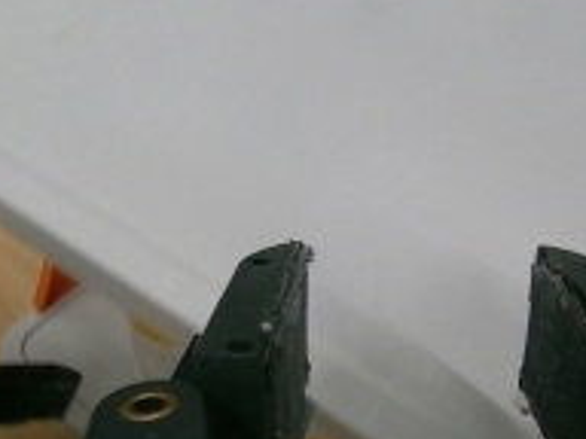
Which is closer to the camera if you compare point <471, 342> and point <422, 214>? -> Point <471, 342>.
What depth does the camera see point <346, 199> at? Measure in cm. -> 15.1 centimeters.
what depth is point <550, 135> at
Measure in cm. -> 16.5 centimeters.
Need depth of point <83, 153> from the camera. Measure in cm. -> 16.2 centimeters.
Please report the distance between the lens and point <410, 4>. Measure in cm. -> 20.8 centimeters.
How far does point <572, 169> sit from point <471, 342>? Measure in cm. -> 5.9 centimeters.
